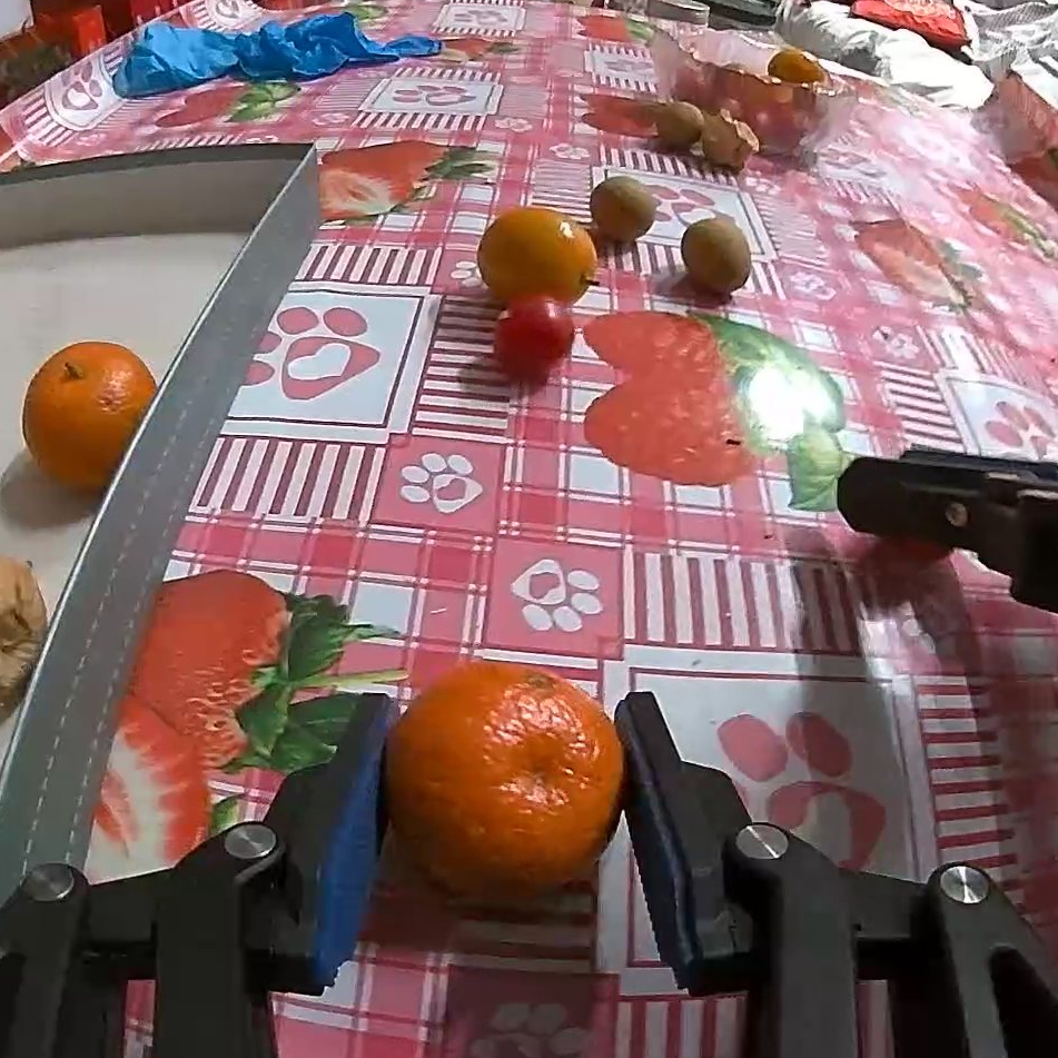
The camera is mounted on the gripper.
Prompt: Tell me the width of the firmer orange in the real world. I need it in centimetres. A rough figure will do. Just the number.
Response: 4

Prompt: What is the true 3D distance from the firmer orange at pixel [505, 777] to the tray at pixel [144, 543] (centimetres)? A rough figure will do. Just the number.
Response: 9

